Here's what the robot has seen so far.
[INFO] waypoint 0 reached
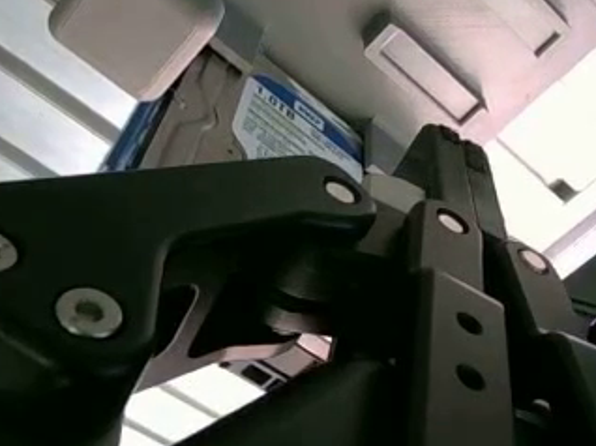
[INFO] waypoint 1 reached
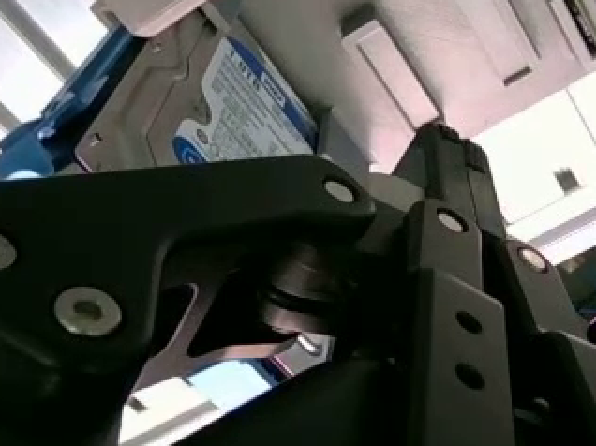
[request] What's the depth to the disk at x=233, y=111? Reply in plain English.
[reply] I'd estimate 25.5 cm.
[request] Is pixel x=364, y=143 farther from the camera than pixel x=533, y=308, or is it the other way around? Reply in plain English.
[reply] Pixel x=364, y=143 is deeper.
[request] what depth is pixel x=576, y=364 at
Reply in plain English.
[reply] I'd estimate 9.1 cm.
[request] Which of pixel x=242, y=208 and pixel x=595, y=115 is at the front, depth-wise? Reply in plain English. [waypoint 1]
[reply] Pixel x=242, y=208 is nearer the lens.
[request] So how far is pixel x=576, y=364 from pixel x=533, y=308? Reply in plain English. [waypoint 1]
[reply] The distance is about 1.6 cm.
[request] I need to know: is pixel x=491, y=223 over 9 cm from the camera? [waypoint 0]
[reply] Yep.
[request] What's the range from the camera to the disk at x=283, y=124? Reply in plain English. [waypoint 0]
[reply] It's 28.0 cm away.
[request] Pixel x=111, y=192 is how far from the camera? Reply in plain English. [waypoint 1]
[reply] The depth is 9.5 cm.
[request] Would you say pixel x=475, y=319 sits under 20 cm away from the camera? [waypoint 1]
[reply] Yep.
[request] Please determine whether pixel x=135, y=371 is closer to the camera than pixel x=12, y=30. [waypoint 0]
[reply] Yep.
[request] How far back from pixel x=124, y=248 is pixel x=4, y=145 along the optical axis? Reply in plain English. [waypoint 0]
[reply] Just about 26.7 cm.
